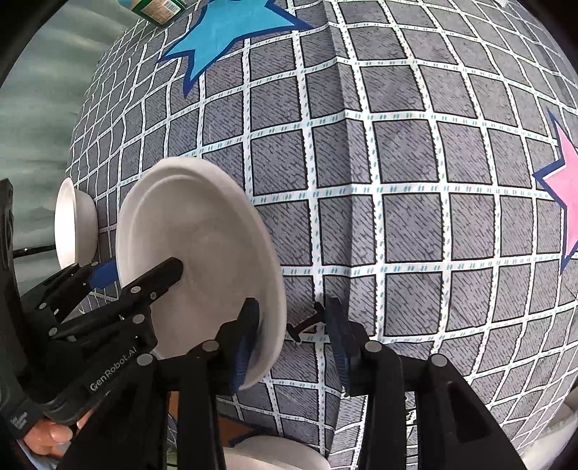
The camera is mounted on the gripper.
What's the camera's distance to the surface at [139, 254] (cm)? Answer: 13.3
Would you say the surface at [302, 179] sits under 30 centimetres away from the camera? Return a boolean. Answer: true
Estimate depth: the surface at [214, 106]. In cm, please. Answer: 15.4
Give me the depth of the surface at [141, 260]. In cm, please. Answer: 13.3
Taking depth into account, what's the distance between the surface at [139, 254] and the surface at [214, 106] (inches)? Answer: 5.2
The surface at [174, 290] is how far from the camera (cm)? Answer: 14.0
